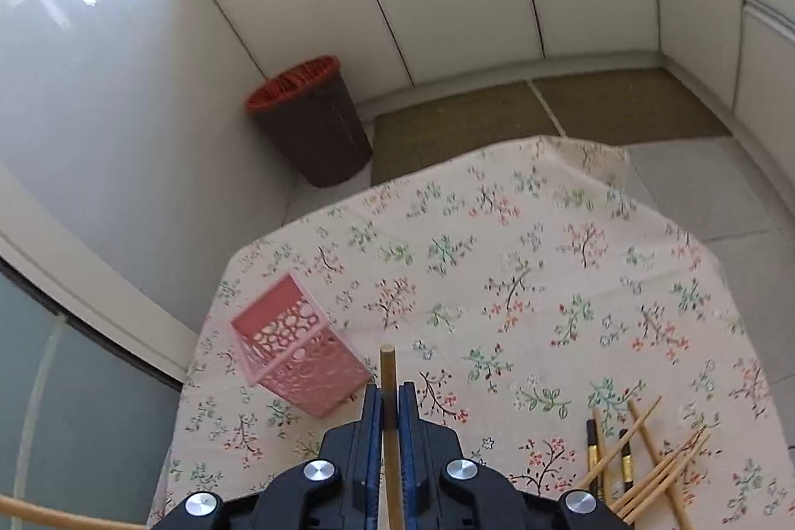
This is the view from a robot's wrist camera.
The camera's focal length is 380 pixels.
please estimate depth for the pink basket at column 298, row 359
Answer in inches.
10.9 in
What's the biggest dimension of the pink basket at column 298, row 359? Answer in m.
0.120 m
